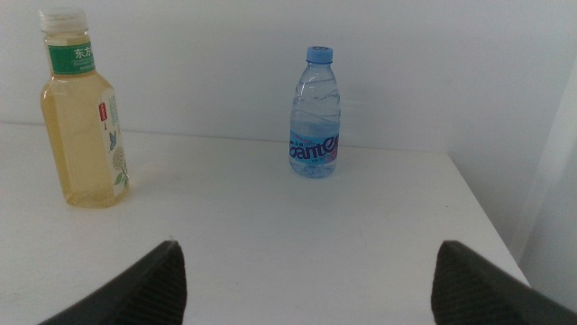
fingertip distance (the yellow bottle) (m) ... 0.36
